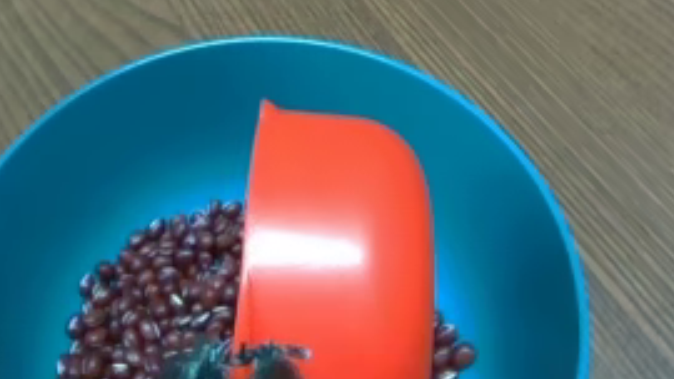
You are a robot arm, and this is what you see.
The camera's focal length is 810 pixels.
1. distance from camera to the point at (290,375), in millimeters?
roughly 88 mm
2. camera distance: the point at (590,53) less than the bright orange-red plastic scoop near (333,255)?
no
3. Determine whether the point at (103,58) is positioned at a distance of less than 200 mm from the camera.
no
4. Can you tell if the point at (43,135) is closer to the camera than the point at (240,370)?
no
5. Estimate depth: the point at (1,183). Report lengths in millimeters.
roughly 228 mm
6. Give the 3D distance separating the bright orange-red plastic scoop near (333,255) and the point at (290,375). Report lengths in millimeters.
roughly 42 mm
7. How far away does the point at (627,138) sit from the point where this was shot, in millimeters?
roughly 371 mm
